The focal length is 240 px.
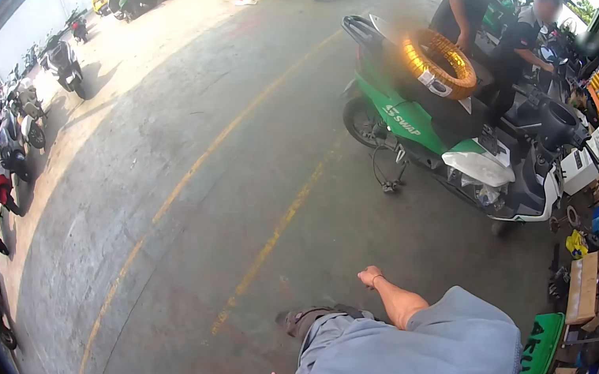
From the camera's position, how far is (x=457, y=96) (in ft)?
2.877

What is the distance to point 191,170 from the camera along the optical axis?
5.821 feet

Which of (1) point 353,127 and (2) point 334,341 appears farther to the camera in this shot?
(1) point 353,127

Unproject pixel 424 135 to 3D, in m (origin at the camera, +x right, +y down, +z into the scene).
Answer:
(0.636, -0.264, 1.111)

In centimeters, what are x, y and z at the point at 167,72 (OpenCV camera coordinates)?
(-156.4, -126.9, 228.3)

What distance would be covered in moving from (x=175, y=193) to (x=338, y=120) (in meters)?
1.451

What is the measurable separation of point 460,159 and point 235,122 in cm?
173.2

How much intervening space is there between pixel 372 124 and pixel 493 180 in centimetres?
84.1

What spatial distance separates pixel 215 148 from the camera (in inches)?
72.20

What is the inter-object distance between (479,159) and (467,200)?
346 mm

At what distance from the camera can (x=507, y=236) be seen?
127.5 centimetres

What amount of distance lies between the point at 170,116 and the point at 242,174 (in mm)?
988

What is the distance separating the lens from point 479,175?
3.554 ft

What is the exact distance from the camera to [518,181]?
1.040m

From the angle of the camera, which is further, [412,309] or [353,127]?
[353,127]

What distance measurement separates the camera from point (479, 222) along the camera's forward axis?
1324mm

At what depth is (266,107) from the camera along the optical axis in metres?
2.033

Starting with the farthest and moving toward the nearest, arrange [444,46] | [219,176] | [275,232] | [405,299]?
[219,176]
[275,232]
[444,46]
[405,299]

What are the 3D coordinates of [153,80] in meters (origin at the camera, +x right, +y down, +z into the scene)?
(-1.691, -1.149, 2.197)

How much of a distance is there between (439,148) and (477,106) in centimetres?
31.9

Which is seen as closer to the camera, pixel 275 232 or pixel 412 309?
pixel 412 309

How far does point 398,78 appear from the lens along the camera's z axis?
3.348 feet

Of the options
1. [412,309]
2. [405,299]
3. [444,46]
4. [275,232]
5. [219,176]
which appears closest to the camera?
[412,309]
